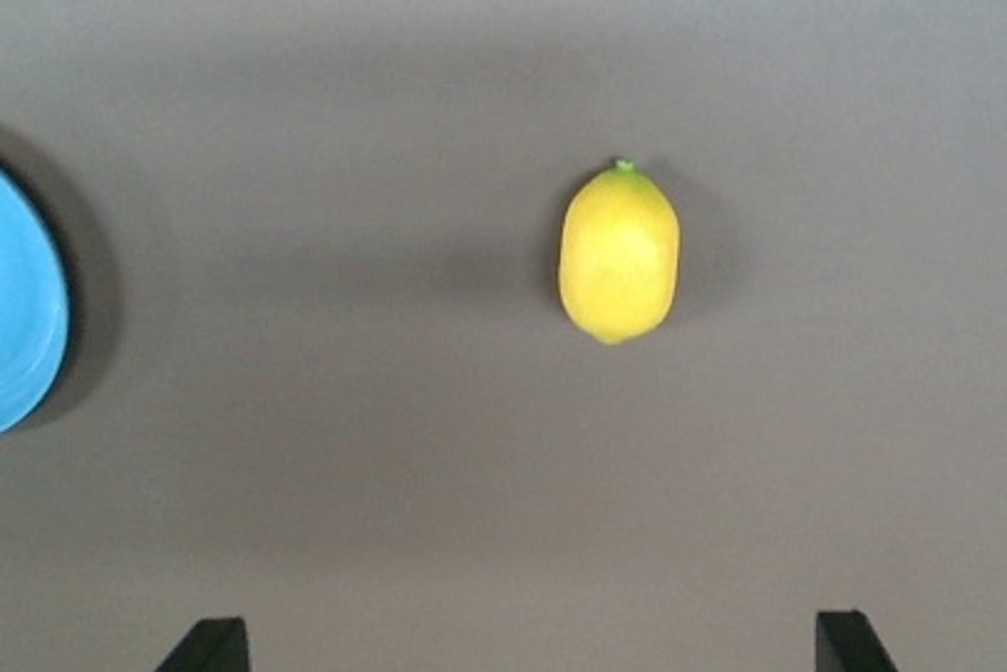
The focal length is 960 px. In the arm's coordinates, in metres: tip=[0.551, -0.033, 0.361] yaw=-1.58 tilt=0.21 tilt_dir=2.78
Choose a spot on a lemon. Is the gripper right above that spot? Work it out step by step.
Lemon: pixel (623, 229)
Going straight down, the gripper lands at: (617, 195)
Error right in the picture ≈ 0.004 m
Error up in the picture ≈ -0.013 m
Picture right, in the arm's axes = (cos(yaw), sin(yaw)) = (cos(-1.58), sin(-1.58)) = (-0.009, -1.000)
Picture up, in the arm's axes = (-sin(yaw), cos(yaw)) = (1.000, -0.009)
Move = error right × picture right + error up × picture up = 0.004 × (-0.009, -1.000) + (-0.013) × (1.000, -0.009) = (-0.013, -0.004) m
Goal = tip + move = (0.551, -0.033) + (-0.013, -0.004) = (0.538, -0.037) m
Length of the move = √((-0.013)² + (-0.004)²) = 0.014 m
Lined up (within 0.02 m)? 0.014 < 0.02, so yes
